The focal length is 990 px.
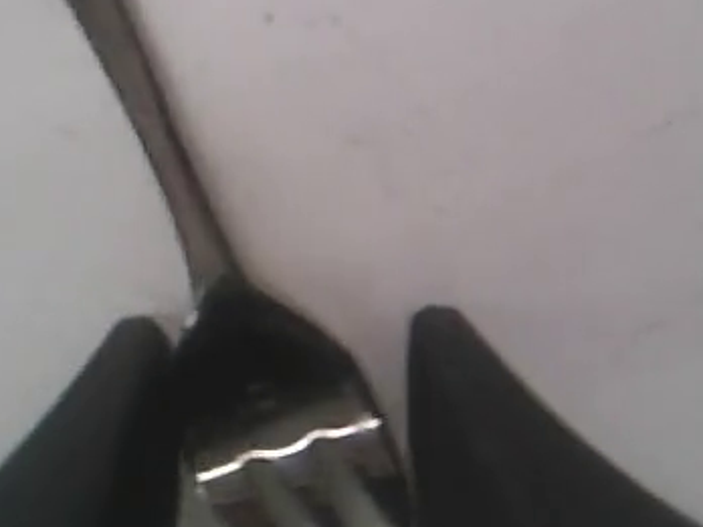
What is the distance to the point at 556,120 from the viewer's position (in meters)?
0.12

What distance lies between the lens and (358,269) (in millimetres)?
126

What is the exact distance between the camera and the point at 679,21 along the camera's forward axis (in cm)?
11.6

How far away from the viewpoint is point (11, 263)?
0.12 metres

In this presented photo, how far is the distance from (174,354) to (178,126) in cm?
2.8

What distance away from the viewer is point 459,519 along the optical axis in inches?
3.42

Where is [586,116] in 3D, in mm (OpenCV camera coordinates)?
(28, -18, 120)

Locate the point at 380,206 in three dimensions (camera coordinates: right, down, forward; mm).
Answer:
(4, -7, 123)

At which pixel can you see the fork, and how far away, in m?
[263, 402], 0.126 m

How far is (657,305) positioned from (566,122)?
2.8 cm

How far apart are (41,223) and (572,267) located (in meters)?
0.07

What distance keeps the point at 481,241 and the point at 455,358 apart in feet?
0.06

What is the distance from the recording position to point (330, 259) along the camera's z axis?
0.409 ft

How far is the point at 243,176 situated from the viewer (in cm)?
12.0

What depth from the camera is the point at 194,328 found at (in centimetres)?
12.3
